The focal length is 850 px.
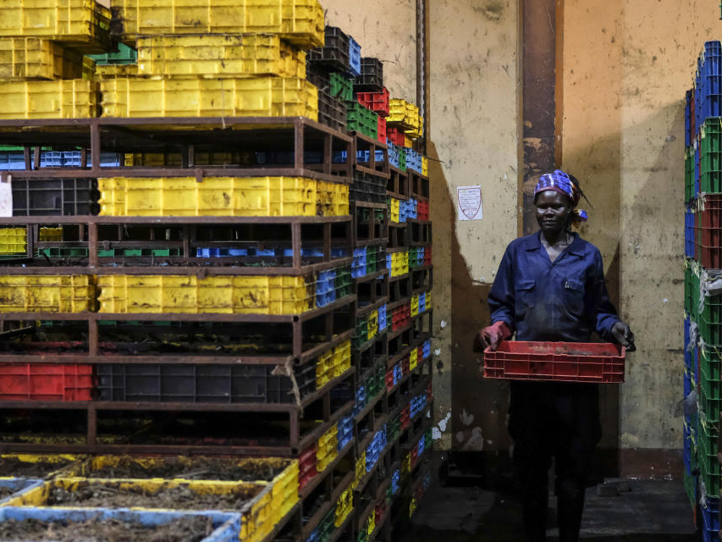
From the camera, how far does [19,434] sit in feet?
17.4

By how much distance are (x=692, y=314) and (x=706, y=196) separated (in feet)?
4.30

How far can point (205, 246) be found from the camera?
629cm

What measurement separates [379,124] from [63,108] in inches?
121

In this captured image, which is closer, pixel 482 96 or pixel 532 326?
pixel 532 326

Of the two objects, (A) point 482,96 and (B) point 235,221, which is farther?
(A) point 482,96

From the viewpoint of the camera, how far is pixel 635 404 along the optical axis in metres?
9.33

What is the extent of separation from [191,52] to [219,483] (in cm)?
235

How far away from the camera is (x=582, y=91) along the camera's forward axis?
30.4ft

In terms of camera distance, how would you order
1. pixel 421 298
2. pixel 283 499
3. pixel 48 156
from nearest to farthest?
pixel 283 499 → pixel 48 156 → pixel 421 298

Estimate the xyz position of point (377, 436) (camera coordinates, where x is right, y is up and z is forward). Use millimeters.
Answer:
(127, -1303, 6671)

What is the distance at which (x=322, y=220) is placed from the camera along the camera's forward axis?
492 centimetres

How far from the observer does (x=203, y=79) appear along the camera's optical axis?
470 centimetres

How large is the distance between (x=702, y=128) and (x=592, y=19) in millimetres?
3303

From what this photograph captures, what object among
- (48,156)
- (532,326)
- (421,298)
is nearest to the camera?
(532,326)

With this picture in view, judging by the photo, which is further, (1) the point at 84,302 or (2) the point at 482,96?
(2) the point at 482,96

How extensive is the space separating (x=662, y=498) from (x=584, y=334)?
3466 millimetres

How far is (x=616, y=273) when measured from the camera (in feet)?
30.6

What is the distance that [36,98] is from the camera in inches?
191

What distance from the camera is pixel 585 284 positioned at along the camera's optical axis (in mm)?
6137

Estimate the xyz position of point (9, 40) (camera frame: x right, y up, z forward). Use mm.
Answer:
(-2031, 1334, 4943)

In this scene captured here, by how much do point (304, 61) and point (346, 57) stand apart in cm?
185

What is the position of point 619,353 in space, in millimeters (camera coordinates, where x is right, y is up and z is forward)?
(1780, -569, 5810)
